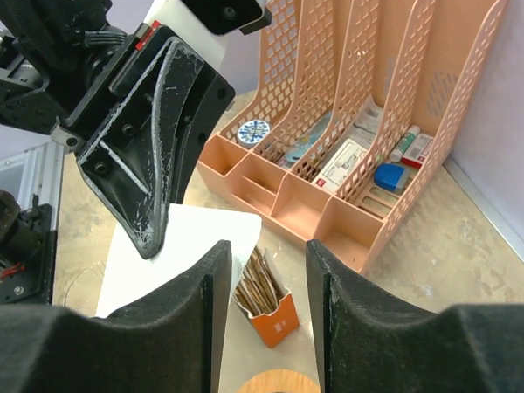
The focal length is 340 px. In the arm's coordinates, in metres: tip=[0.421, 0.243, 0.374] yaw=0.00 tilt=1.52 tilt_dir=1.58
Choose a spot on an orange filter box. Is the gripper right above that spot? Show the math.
Orange filter box: at (276, 326)
Where the gripper would land: (313, 383)
Error right in the image ≈ -0.037 m
Error up in the image ≈ 0.052 m
Image right, in the arm's axes = (cos(yaw), sin(yaw)) = (cos(0.00), sin(0.00)) = (1.000, 0.000)
Image up, in the arm's axes = (-sin(yaw), cos(yaw)) = (0.000, 1.000)
Move = error right · image right + error up · image up = -0.037 · (1.000, 0.000) + 0.052 · (0.000, 1.000) = (-0.037, 0.052) m
Goal = tip + move = (0.421, 0.243) + (-0.037, 0.052) = (0.384, 0.295) m
Length of the move = √((-0.037)² + 0.052²) = 0.064 m
Lined up (within 0.02 m)? 0.064 ≥ 0.02, so no
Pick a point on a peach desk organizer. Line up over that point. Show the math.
Peach desk organizer: at (408, 51)
Where the gripper would land: (313, 383)
Error right in the image ≈ 0.165 m
Error up in the image ≈ 0.361 m
Image right, in the arm's axes = (cos(yaw), sin(yaw)) = (cos(0.00), sin(0.00)) = (1.000, 0.000)
Image up, in the arm's axes = (-sin(yaw), cos(yaw)) = (0.000, 1.000)
Move = error right · image right + error up · image up = 0.165 · (1.000, 0.000) + 0.361 · (0.000, 1.000) = (0.165, 0.361) m
Goal = tip + move = (0.421, 0.243) + (0.165, 0.361) = (0.586, 0.604) m
Length of the move = √(0.165² + 0.361²) = 0.397 m
Already lined up (within 0.02 m)? 0.397 ≥ 0.02, so no
